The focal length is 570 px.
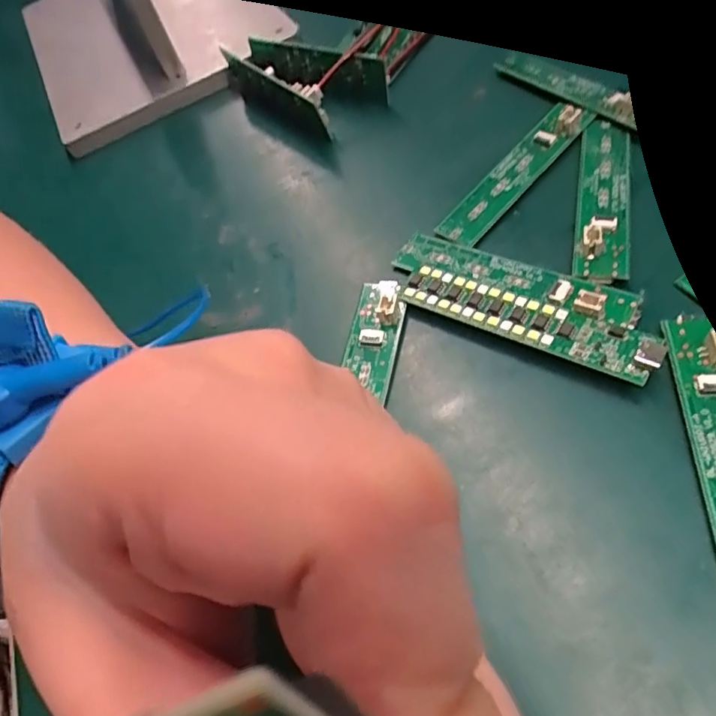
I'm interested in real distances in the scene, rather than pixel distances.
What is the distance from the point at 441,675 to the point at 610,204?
193 millimetres

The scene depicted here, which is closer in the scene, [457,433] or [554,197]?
[457,433]

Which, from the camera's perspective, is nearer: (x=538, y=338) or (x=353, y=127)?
(x=538, y=338)

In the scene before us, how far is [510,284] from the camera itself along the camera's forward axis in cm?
19.2

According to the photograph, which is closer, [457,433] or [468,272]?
[457,433]

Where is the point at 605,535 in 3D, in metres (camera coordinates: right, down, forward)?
(0.065, 0.046, 0.148)

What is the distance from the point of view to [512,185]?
220 millimetres

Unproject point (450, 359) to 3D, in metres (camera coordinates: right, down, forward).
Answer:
(0.030, 0.001, 0.186)

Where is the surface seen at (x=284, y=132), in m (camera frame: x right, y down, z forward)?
(-0.037, -0.112, 0.282)

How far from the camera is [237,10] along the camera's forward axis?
34.0 centimetres

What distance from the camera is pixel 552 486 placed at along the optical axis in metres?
0.158

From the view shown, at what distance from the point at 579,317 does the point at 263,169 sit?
161mm

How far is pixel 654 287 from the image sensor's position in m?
0.184

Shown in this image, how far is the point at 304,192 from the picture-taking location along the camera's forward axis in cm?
24.8

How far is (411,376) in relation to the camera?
186mm

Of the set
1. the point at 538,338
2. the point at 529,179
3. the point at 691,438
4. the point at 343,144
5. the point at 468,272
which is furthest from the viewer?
the point at 343,144

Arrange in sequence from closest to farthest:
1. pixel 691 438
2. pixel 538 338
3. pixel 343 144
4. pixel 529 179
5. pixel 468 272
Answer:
pixel 691 438, pixel 538 338, pixel 468 272, pixel 529 179, pixel 343 144

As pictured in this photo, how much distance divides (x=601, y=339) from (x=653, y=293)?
0.099 ft

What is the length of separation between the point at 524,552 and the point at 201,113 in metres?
0.270

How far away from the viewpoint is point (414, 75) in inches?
11.18

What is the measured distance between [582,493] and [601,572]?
2.1cm

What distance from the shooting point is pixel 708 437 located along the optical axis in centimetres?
15.2

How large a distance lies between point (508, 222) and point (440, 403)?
0.081 m
